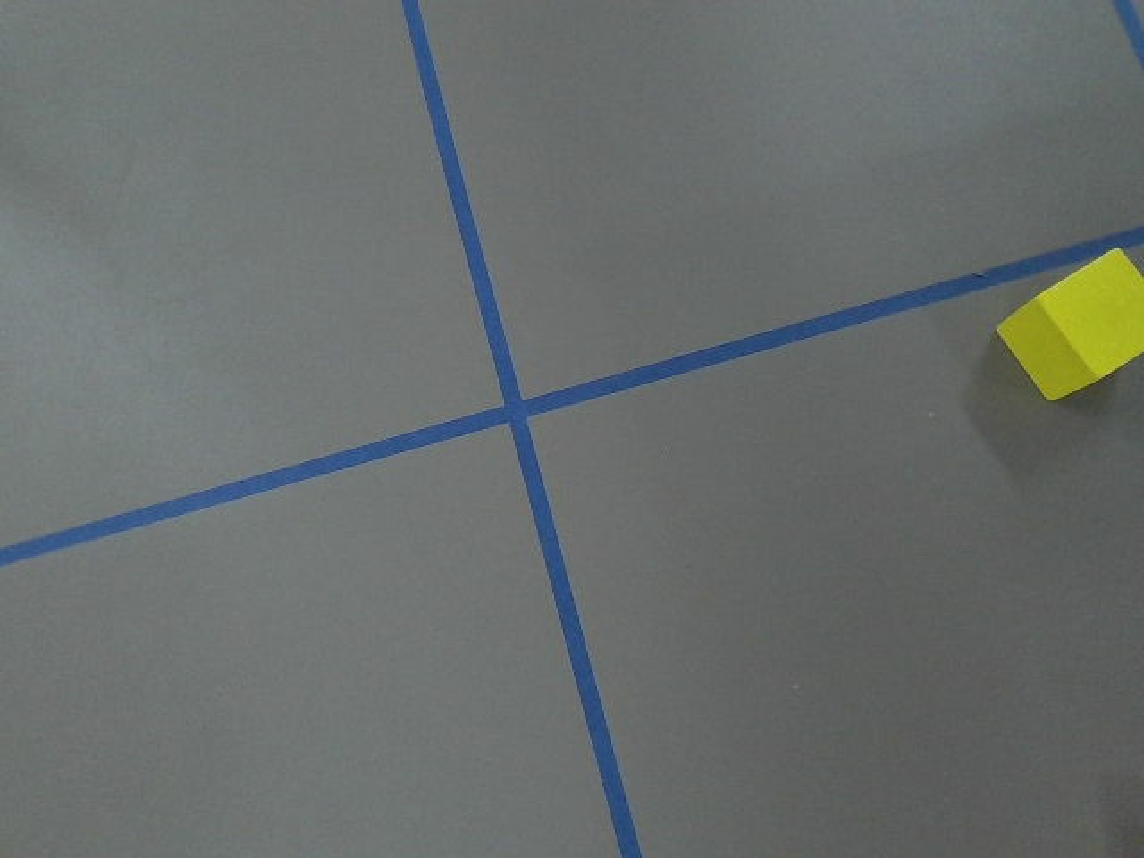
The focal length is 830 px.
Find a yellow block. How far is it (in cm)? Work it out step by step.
Position in the image: (1075, 324)
Edges: (1056, 284), (1111, 373)
Size in pixels = sqrt((1111 - 1056)^2 + (373 - 284)^2) = 105 px
Actual size ≈ 5.0 cm
Depth = focal length * actual size / size in pixels = 830 * 5.0 / 105 = 39.5 cm
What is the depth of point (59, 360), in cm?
49.4
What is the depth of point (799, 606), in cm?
43.5
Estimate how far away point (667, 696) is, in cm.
43.3
